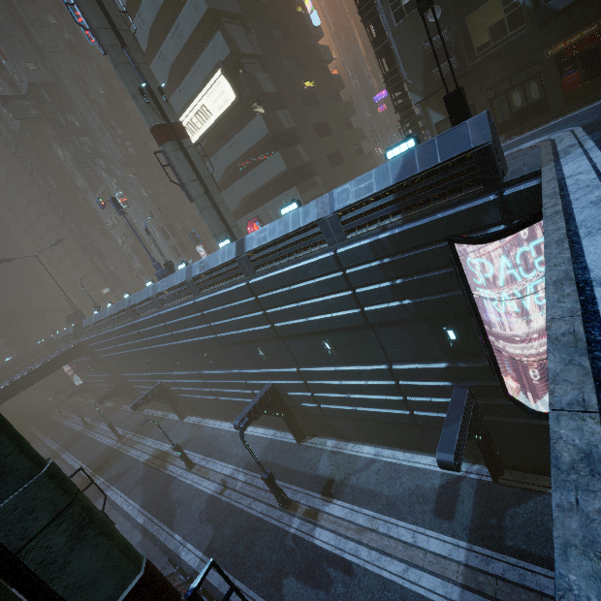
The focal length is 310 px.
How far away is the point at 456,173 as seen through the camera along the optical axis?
9.66m

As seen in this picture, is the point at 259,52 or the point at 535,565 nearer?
the point at 535,565

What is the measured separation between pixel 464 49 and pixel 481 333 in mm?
15739

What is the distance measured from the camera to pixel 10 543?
13.9 feet

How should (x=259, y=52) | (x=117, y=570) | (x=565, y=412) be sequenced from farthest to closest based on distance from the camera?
1. (x=259, y=52)
2. (x=117, y=570)
3. (x=565, y=412)

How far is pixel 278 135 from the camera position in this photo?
1023 inches

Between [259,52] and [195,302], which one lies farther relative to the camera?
[259,52]

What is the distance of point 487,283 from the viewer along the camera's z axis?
10259 mm

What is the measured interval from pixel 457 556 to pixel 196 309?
61.0 ft

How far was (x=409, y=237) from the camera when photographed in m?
10.8

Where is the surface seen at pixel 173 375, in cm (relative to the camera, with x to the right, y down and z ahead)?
(-1236, 728, 3025)

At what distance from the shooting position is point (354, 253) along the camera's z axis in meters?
12.3

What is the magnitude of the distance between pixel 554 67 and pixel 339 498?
2467 cm

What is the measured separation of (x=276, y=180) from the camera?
1103 inches

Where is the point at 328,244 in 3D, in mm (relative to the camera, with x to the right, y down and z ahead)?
(1191, -2400, 13298)

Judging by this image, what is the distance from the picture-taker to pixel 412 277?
1155cm

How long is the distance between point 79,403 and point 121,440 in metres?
35.7

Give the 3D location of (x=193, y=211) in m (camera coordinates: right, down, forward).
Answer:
(-17.07, -14.16, 49.45)

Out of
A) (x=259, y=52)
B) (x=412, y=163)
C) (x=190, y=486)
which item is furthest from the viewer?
(x=259, y=52)

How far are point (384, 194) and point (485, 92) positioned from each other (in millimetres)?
12383

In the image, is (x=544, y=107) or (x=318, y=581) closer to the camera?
(x=318, y=581)

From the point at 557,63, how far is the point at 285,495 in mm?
26756

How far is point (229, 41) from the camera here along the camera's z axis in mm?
22958
